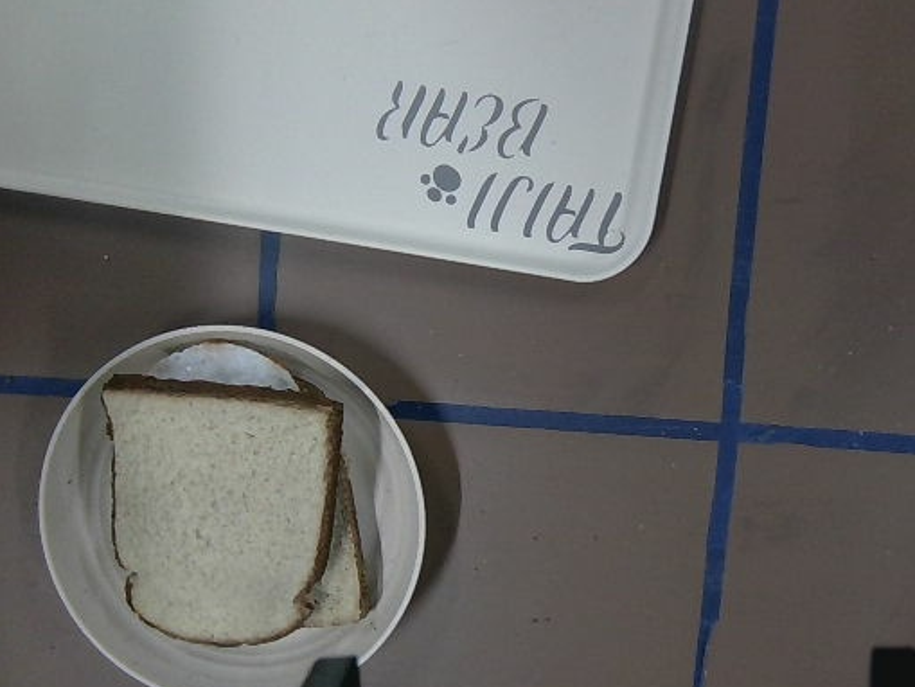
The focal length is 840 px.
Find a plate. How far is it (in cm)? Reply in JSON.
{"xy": [76, 567], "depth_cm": 43.7}
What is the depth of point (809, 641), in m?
0.444
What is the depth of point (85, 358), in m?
0.446
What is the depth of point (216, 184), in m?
0.430
